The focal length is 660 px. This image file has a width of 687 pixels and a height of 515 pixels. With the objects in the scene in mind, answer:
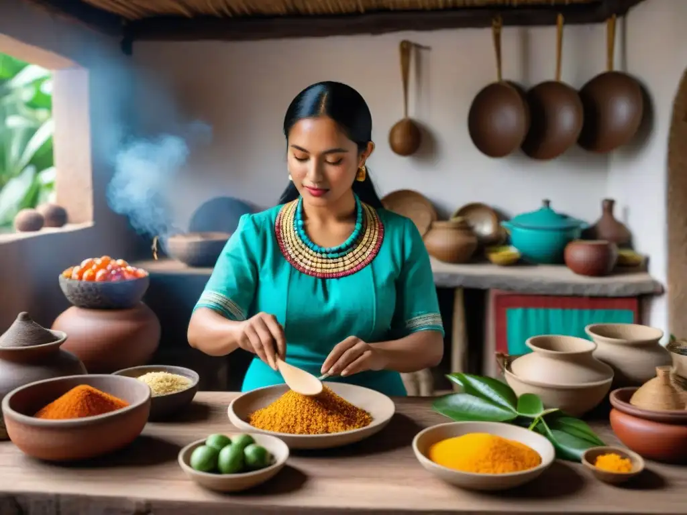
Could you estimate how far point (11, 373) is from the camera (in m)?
1.25

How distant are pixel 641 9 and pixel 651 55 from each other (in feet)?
0.78

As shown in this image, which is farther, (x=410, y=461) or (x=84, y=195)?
(x=84, y=195)

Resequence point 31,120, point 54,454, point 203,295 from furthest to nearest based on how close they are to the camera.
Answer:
1. point 31,120
2. point 203,295
3. point 54,454

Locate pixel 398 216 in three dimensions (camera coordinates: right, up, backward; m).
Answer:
(0.15, 0.11, -1.79)

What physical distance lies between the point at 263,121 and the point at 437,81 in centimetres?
98

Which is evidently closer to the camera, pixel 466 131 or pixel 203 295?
pixel 203 295

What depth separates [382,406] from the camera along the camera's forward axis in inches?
52.9

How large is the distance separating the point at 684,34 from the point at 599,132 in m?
0.69

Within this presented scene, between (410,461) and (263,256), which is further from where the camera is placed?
(263,256)

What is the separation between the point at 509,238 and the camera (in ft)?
11.8

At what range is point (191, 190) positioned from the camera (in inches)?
145

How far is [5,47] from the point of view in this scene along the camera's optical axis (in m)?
2.62

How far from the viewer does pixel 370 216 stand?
5.76 ft

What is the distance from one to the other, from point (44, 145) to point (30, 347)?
3705mm

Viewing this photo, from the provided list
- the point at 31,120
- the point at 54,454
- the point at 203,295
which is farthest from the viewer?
the point at 31,120

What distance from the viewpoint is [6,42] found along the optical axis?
2.57 m

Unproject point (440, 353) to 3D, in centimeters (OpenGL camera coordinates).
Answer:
(25, -24, -167)

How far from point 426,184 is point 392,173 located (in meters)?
0.19

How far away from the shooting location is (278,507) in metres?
0.99

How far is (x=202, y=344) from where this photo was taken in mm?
1594

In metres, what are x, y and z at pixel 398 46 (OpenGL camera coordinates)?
(0.30, 1.13, -3.53)

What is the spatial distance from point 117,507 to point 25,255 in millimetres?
1992
